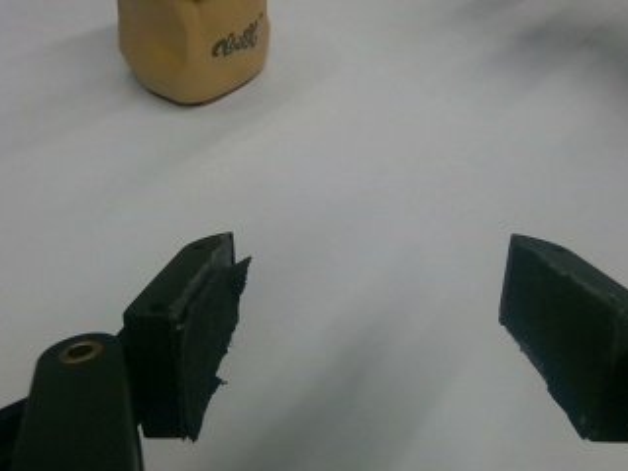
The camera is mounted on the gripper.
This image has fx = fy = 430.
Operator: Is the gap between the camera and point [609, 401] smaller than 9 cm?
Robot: Yes
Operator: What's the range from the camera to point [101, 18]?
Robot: Maybe 0.287 m.
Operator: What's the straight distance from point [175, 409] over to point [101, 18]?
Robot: About 0.301 m, straight-line.
